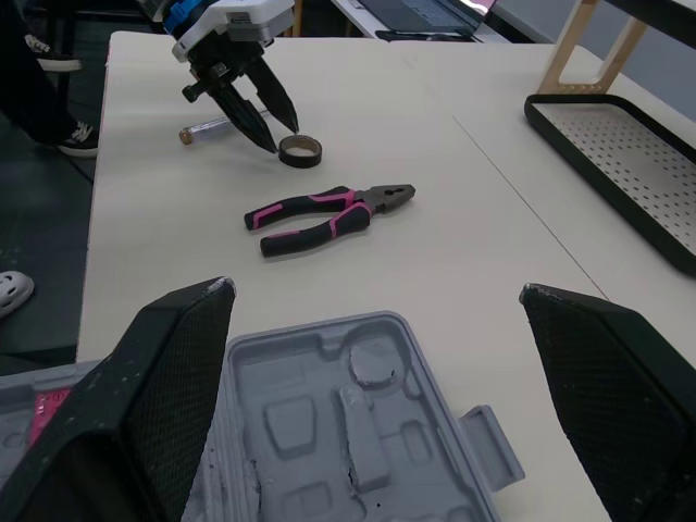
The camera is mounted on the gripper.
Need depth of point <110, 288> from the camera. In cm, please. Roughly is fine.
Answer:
Somewhere near 28cm.
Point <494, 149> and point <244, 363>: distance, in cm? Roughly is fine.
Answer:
It comes to 38cm.
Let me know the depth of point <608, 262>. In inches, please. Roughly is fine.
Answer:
15in.
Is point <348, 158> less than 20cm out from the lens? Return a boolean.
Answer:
false
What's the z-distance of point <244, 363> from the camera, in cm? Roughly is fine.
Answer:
The camera is 25cm from point <244, 363>.
